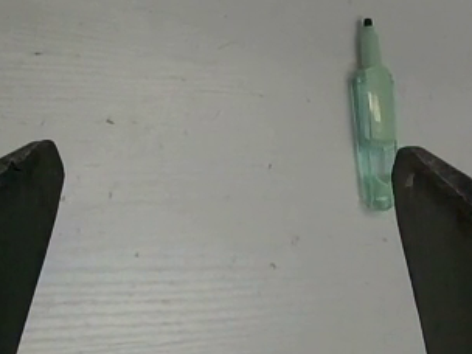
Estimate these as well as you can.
What is the length of the pale green marker at its widest or tallest, whichever is longer, in centimeters? Return JSON. Answer: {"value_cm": 12}
Quick one: depth of the pale green marker, in centimeters? Return JSON. Answer: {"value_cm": 37}
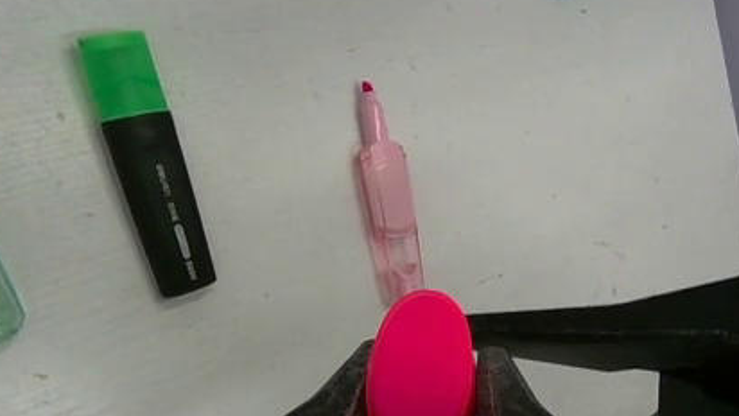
What is the length of the green-capped short marker near (139, 130) at its widest or tallest, whichever is longer, in centimeters? Return JSON. Answer: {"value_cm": 10}
Quick one: depth of the pink-capped marker near (381, 162), in centimeters? Return JSON. Answer: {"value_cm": 36}
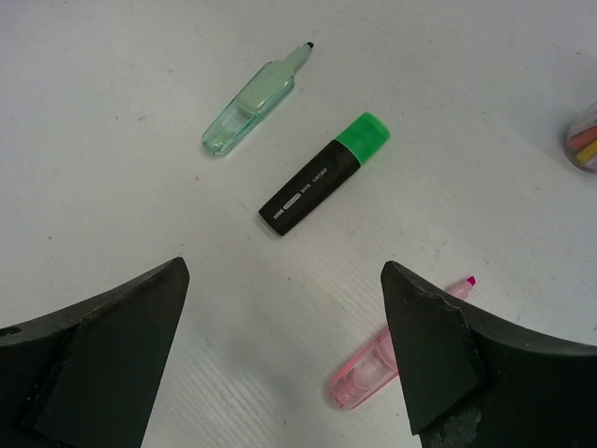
What is the length of the green-capped black marker near (339, 161) at its widest or tallest, whichever is longer, in centimeters? Return JSON. Answer: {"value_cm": 11}
Quick one: depth of the pale green marker near (272, 83), in centimeters? Return JSON. Answer: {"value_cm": 26}
